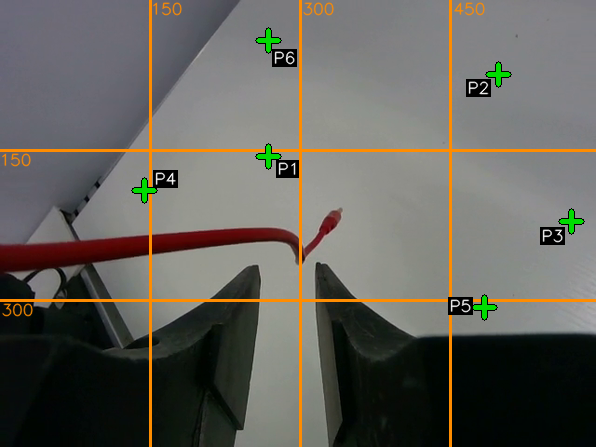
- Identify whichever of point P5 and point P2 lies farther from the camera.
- Point P2
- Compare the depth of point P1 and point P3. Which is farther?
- Point P1
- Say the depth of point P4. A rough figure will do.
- Approx. 508 mm
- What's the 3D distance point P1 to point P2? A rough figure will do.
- Approx. 231 mm
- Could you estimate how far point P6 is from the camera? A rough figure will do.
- Approx. 497 mm
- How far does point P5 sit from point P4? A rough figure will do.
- Approx. 442 mm
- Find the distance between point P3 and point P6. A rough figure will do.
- Approx. 421 mm
